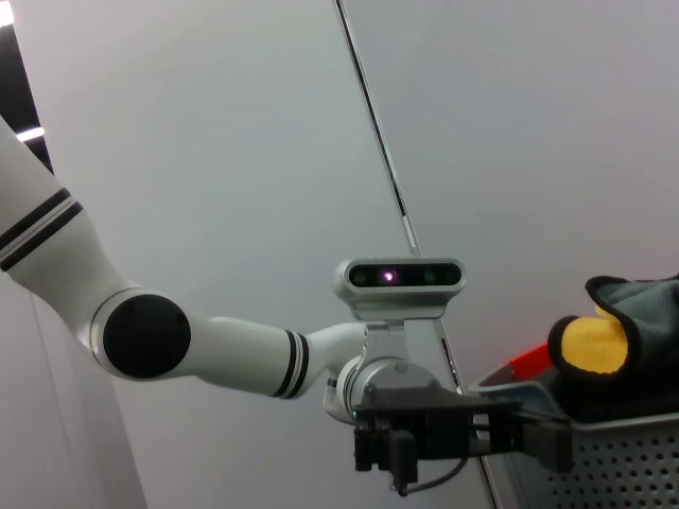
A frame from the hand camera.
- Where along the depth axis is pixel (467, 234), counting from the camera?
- Around 71.3cm.
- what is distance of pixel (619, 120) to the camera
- Around 70.9cm.
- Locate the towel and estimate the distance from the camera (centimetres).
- (627, 340), 45.5cm
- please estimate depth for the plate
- Not in this picture.
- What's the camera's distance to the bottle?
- Not in view.
